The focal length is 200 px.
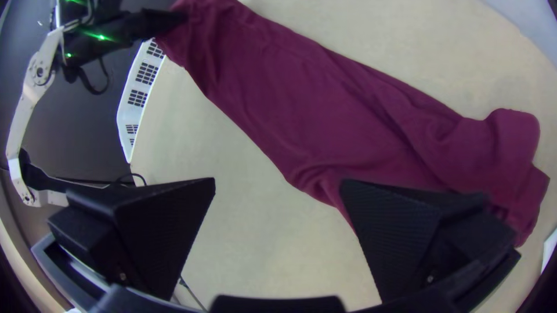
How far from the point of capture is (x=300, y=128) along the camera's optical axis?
9.11 inches

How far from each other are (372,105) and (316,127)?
0.222 feet

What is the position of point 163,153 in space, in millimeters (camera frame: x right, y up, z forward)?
(-276, -50, 420)

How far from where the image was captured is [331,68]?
21.8 centimetres

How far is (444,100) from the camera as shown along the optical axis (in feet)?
0.496

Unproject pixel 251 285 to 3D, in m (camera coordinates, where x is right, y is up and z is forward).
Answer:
(-0.044, -0.245, 0.248)

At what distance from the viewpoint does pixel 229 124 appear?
11.96 inches

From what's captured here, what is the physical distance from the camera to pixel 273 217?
0.799ft

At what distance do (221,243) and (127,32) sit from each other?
1.164 ft

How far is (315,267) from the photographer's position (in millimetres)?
203

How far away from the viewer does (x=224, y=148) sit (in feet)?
0.996

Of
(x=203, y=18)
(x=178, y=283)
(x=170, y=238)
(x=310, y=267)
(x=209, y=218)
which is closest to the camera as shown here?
(x=170, y=238)

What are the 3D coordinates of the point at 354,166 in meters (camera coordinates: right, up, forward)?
(0.076, -0.034, 0.189)

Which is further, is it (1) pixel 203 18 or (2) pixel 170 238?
(1) pixel 203 18

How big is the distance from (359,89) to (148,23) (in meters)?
0.280

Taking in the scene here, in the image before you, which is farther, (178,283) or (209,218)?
(178,283)

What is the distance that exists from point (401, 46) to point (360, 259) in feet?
0.804

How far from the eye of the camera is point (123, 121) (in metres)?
0.768

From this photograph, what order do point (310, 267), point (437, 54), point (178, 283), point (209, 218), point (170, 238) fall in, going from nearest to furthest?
point (170, 238) → point (437, 54) → point (310, 267) → point (209, 218) → point (178, 283)

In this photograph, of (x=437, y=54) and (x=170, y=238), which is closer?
(x=170, y=238)

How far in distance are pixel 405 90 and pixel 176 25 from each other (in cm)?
31.5

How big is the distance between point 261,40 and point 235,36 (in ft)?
0.162

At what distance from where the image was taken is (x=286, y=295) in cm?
21.6
